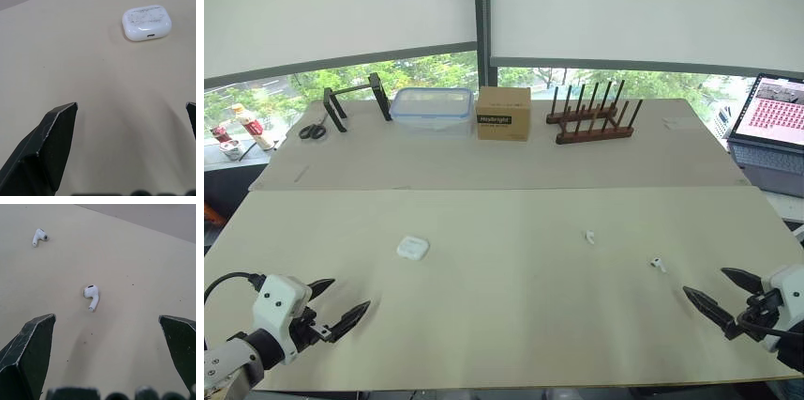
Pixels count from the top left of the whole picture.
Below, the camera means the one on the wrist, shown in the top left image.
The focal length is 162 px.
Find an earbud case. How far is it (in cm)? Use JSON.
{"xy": [146, 22], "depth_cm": 15.8}
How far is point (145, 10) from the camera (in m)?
0.17
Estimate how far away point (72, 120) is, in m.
0.09
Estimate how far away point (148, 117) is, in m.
0.12
